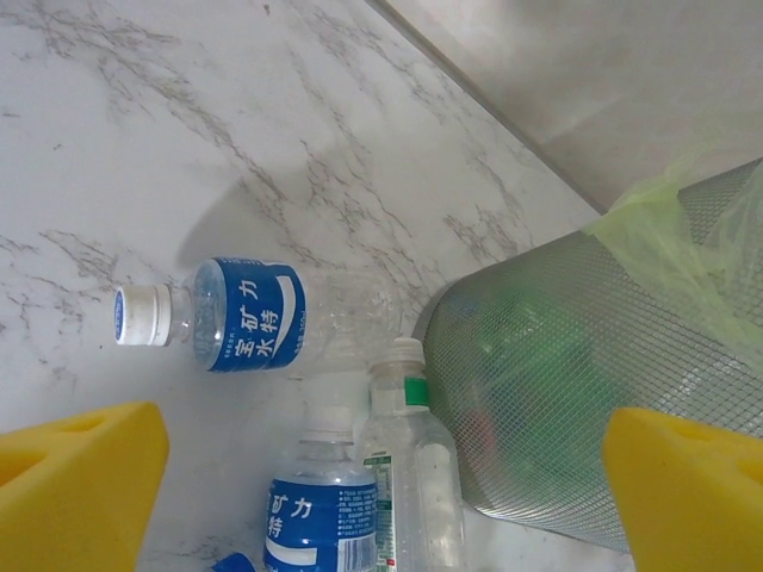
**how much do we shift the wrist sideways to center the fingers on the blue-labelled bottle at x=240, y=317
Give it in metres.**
Left by 0.073 metres

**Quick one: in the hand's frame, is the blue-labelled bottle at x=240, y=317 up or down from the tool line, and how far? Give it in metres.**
Down by 0.057 metres

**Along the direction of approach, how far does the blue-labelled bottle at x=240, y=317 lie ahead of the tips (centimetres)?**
12.6 centimetres

